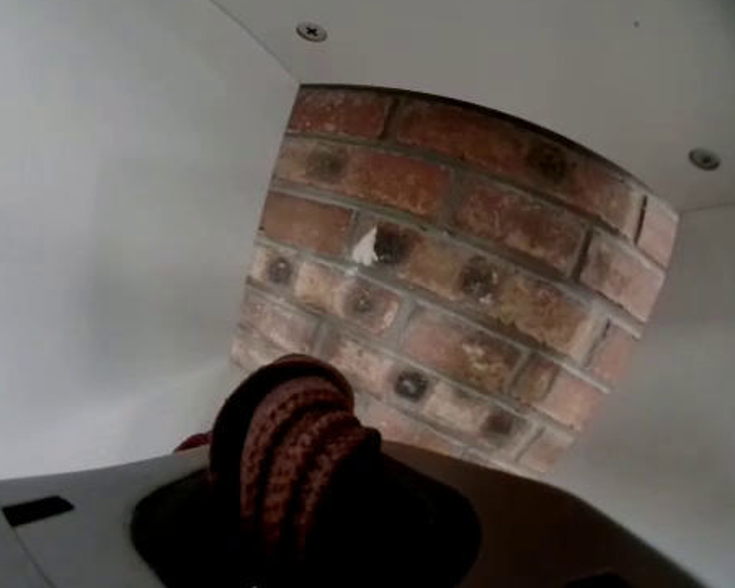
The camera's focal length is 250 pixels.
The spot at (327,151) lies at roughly 229 millimetres from the camera.
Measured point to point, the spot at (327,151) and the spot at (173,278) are 191 millimetres apart.
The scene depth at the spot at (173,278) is 112 millimetres.
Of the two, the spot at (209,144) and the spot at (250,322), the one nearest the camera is the spot at (209,144).
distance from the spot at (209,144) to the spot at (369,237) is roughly 156 millimetres
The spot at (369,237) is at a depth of 231 millimetres.
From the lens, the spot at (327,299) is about 249 millimetres away.
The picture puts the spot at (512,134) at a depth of 189 millimetres.
